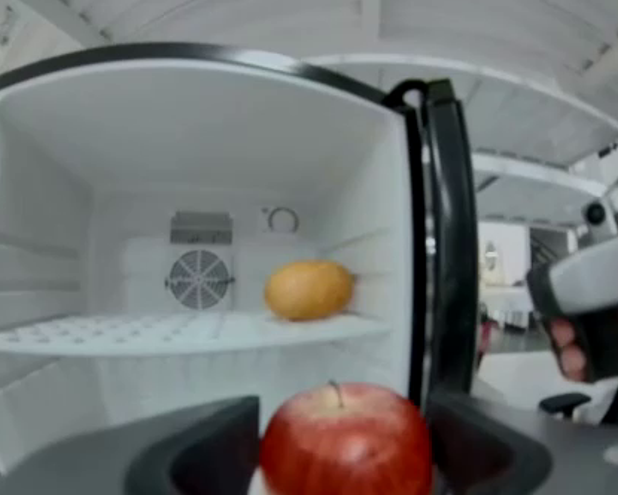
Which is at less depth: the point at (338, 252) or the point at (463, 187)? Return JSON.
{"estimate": "point at (463, 187)"}
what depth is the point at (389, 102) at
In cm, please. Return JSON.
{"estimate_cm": 18.9}
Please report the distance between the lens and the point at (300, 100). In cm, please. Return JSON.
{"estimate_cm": 17.9}
